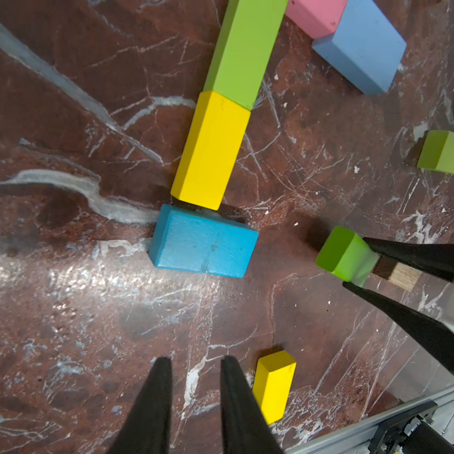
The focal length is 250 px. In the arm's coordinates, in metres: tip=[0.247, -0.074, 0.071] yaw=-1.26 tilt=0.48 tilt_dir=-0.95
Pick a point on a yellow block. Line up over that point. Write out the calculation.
Yellow block: at (219, 122)
Going straight down, the gripper lands at: (149, 285)
Offset right in the image: about 0.036 m
Offset up in the image: about 0.083 m
Image right, in the arm's axes = (cos(yaw), sin(yaw)) = (cos(-1.26), sin(-1.26)) = (0.306, -0.952)
Image up, in the arm's axes = (-sin(yaw), cos(yaw)) = (0.952, 0.306)
Move = offset right * image right + offset up * image up = 0.036 * (0.306, -0.952) + 0.083 * (0.952, 0.306) = (0.090, -0.009) m
New position = tip + move = (0.247, -0.074) + (0.090, -0.009) = (0.337, -0.083) m
Distance to move = sqrt(0.090^2 + (-0.009)^2) = 0.090 m
Already lined up (within 0.02 m)? 0.090 >= 0.02, so no
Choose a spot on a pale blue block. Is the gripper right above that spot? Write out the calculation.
Pale blue block: at (199, 243)
Going straight down, the gripper lands at: (149, 285)
Offset right in the image: about 0.025 m
Offset up in the image: about 0.026 m
Image right, in the arm's axes = (cos(yaw), sin(yaw)) = (cos(-1.26), sin(-1.26)) = (0.306, -0.952)
Image up, in the arm's axes = (-sin(yaw), cos(yaw)) = (0.952, 0.306)
Move = offset right * image right + offset up * image up = 0.025 * (0.306, -0.952) + 0.026 * (0.952, 0.306) = (0.032, -0.016) m
New position = tip + move = (0.247, -0.074) + (0.032, -0.016) = (0.279, -0.090) m
Distance to move = sqrt(0.032^2 + (-0.016)^2) = 0.036 m
Lined up (within 0.02 m)? 0.036 >= 0.02, so no
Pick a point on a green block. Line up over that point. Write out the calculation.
Green block: at (252, 19)
Going straight down, the gripper lands at: (149, 285)
Offset right in the image: about 0.051 m
Offset up in the image: about 0.123 m
Image right, in the arm's axes = (cos(yaw), sin(yaw)) = (cos(-1.26), sin(-1.26)) = (0.306, -0.952)
Image up, in the arm's axes = (-sin(yaw), cos(yaw)) = (0.952, 0.306)
Move = offset right * image right + offset up * image up = 0.051 * (0.306, -0.952) + 0.123 * (0.952, 0.306) = (0.133, -0.011) m
New position = tip + move = (0.247, -0.074) + (0.133, -0.011) = (0.380, -0.085) m
Distance to move = sqrt(0.133^2 + (-0.011)^2) = 0.133 m
Already lined up (within 0.02 m)? 0.133 >= 0.02, so no
